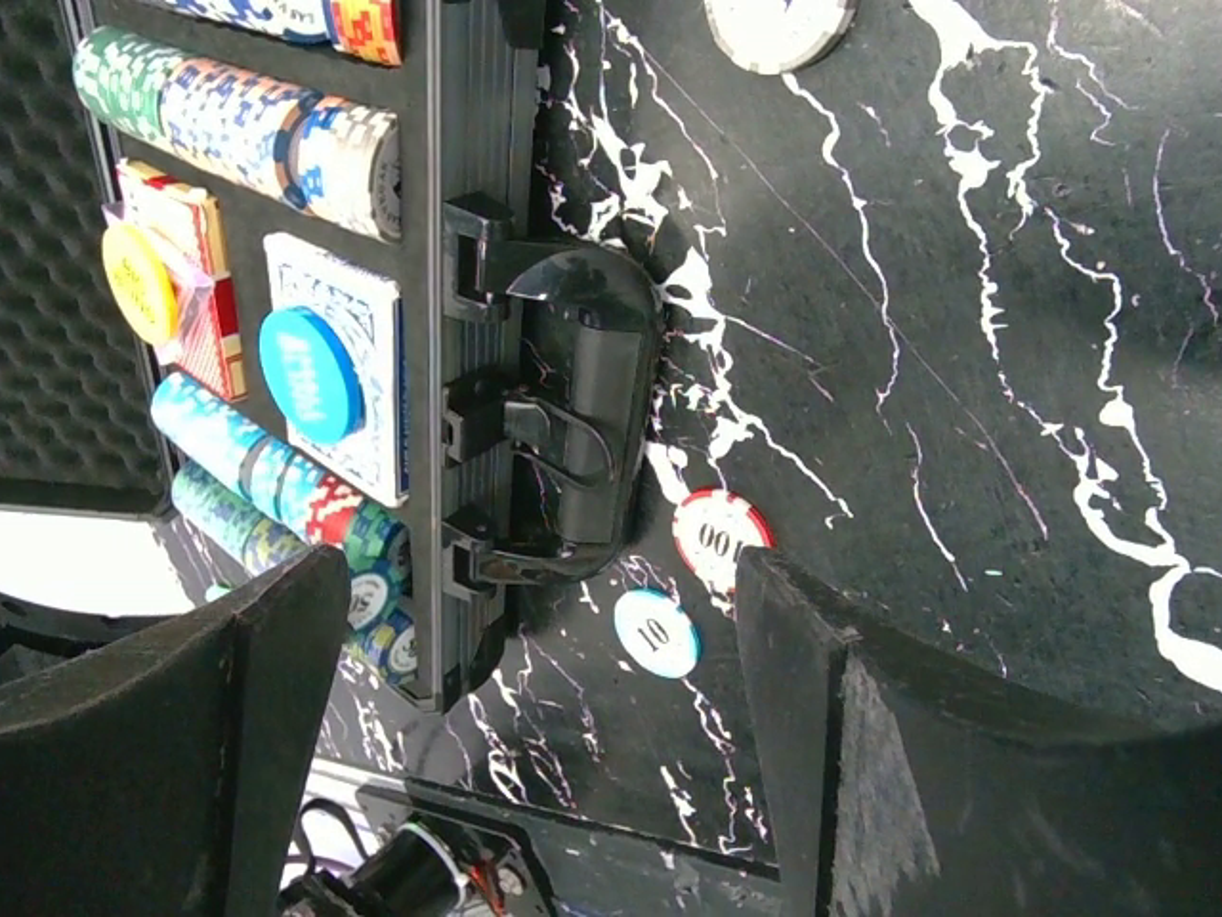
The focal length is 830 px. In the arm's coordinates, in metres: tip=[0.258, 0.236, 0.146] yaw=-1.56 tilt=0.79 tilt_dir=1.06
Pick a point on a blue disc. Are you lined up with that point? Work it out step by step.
Blue disc: pixel (312, 373)
Going straight down, the gripper lands at: (851, 357)
Error right in the image ~ -0.155 m
Error up in the image ~ -0.022 m
Image right, in the arm's axes = (cos(yaw), sin(yaw)) = (cos(-1.56), sin(-1.56)) = (0.011, -1.000)
Image up, in the arm's axes = (-sin(yaw), cos(yaw)) = (1.000, 0.011)
Move = error right * image right + error up * image up = -0.155 * (0.011, -1.000) + (-0.022) * (1.000, 0.011) = (-0.024, 0.155) m
Goal = tip + move = (0.258, 0.236) + (-0.024, 0.155) = (0.234, 0.391) m
Distance to move = sqrt((-0.024)**2 + 0.155**2) = 0.157 m
Lined up (within 0.02 m)? 0.157 >= 0.02, so no
